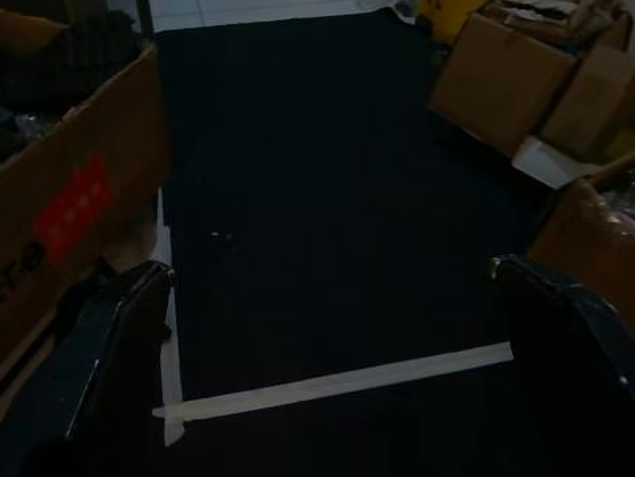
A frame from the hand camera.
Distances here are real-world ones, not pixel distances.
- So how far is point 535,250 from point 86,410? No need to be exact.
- approx. 87 cm
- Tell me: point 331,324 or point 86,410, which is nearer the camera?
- point 86,410
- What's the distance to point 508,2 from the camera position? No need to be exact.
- approx. 113 cm
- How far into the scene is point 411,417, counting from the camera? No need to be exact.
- approx. 88 cm
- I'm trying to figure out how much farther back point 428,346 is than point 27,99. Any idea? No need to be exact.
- approx. 43 cm
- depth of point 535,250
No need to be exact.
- approx. 86 cm
